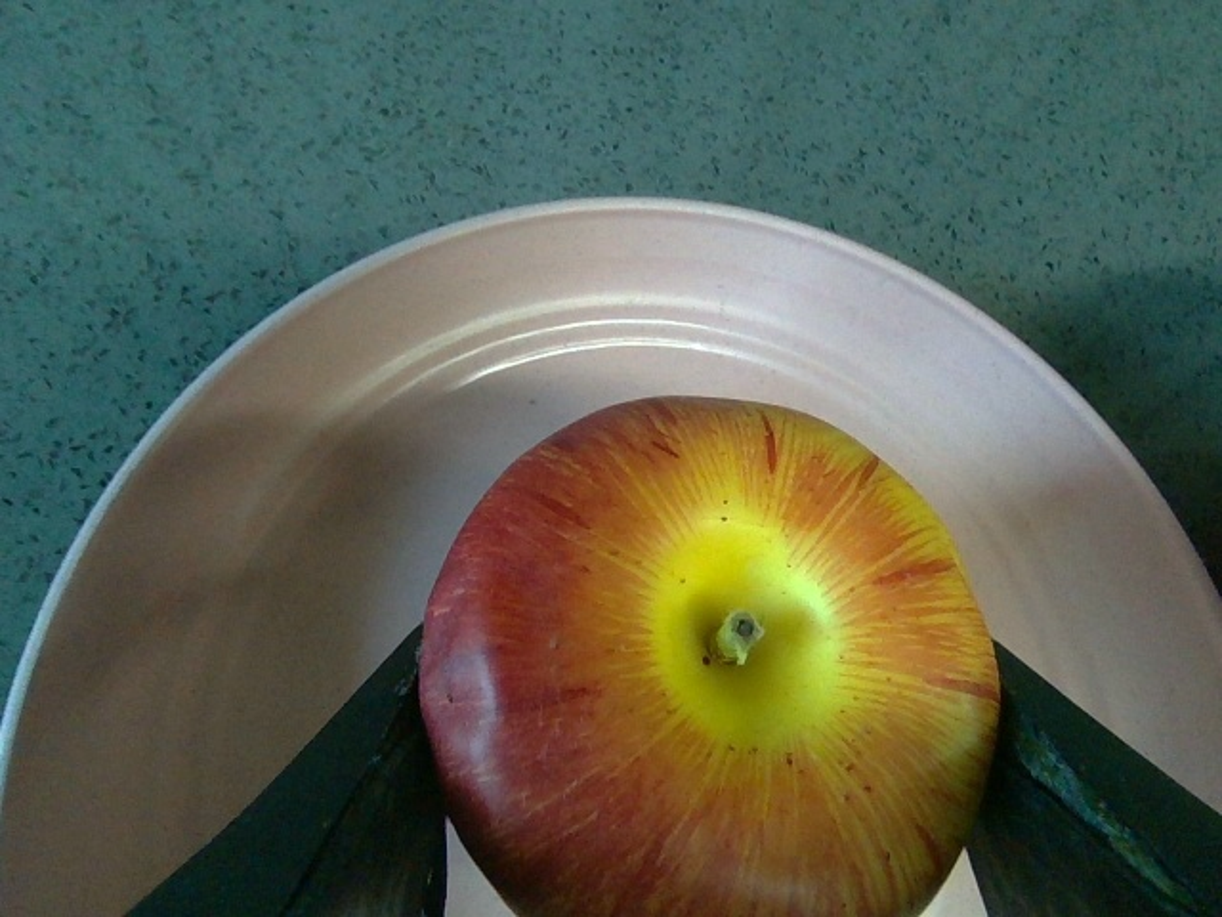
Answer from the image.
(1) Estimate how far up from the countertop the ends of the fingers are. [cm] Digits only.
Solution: 4.7
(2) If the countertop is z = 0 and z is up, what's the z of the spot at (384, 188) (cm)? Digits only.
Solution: 0.0
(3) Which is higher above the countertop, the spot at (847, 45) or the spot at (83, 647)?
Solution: spot at (83, 647)
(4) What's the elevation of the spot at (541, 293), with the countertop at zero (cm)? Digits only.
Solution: 1.9
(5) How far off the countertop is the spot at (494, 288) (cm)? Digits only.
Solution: 2.1
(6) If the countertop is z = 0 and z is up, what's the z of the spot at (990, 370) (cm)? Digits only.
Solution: 2.5
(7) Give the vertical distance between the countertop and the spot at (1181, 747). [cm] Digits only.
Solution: 2.2
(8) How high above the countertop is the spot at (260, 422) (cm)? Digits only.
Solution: 2.2
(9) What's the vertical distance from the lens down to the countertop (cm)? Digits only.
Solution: 14.7
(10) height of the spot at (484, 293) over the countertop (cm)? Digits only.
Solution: 2.1
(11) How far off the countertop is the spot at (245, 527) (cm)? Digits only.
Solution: 1.5
